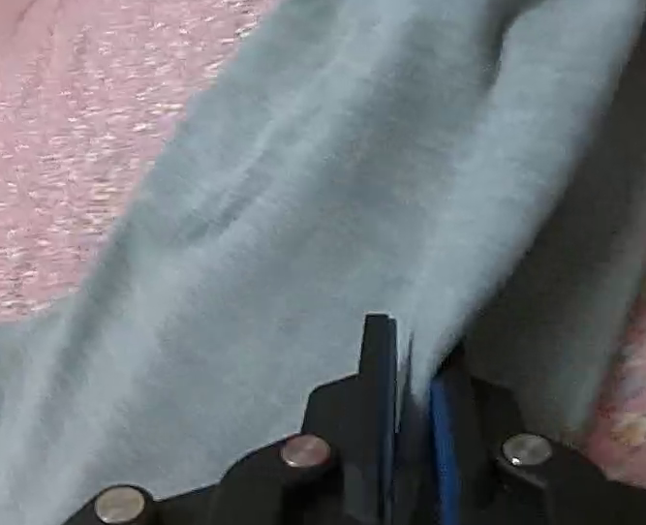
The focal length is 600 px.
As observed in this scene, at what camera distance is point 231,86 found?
269 millimetres

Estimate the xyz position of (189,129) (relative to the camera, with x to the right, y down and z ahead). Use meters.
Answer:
(-0.063, -0.061, 0.272)

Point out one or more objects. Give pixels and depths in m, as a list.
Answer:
- pink bedspread [154, 23]: 0.452 m
- grey pants [384, 120]: 0.191 m

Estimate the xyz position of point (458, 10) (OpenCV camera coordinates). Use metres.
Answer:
(0.045, -0.085, 0.188)

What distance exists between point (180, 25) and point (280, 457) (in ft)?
1.27

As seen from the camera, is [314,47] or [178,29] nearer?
[314,47]

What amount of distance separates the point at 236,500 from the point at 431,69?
0.15m

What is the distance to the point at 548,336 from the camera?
14.2 cm

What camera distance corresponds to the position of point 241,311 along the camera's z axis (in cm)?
19.8

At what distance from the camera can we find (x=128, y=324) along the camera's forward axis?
0.24 m

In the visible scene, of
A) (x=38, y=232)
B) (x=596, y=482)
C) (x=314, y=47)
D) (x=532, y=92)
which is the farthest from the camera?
(x=38, y=232)

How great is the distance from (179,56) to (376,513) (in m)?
0.35

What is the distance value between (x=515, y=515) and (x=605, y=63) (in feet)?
0.41

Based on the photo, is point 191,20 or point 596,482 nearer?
point 596,482

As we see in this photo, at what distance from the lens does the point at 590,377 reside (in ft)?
0.44

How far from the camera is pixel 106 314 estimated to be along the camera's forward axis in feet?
0.83

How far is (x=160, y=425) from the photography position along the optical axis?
0.646ft

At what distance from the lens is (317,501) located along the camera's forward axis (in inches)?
3.43
